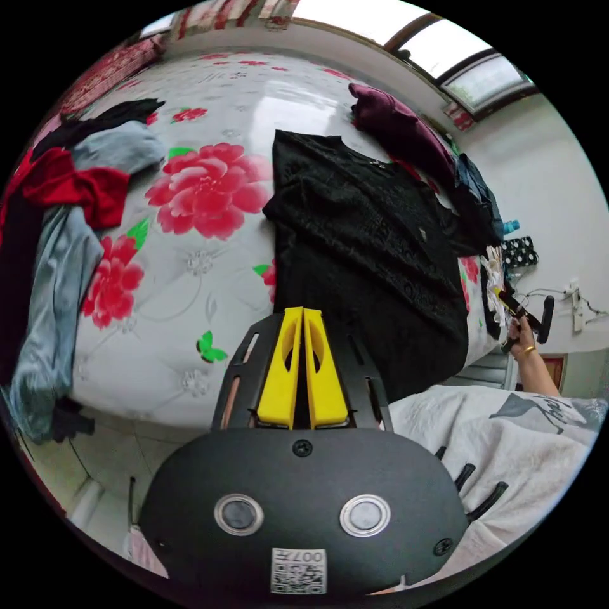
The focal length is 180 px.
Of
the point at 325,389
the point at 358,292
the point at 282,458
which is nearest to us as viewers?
the point at 282,458

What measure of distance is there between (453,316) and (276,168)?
0.507 m

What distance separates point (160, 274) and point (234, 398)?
0.213m

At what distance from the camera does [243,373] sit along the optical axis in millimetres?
75

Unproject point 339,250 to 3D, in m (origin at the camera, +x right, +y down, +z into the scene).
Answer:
(0.047, -0.087, 0.251)

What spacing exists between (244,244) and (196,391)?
0.644 feet

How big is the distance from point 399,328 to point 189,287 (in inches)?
12.91

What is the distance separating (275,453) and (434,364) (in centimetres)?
41.5

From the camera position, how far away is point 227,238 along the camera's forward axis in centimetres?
21.4

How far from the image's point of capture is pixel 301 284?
0.232 m

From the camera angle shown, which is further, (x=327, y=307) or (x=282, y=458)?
(x=327, y=307)

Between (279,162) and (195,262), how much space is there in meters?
0.219

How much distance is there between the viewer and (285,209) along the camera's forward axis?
21.7 cm

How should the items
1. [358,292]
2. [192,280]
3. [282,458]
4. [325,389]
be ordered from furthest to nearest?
[358,292], [192,280], [325,389], [282,458]

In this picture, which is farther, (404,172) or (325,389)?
(404,172)

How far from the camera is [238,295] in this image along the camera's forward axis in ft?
0.693

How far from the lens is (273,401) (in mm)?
65

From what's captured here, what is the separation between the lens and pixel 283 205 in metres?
0.216

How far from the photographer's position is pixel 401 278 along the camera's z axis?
1.012ft

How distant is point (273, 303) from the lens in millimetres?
224

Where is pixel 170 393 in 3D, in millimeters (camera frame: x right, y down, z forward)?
(-170, 104, 167)

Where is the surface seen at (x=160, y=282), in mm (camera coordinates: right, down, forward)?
(-187, -35, 180)

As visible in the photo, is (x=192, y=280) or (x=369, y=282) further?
(x=369, y=282)
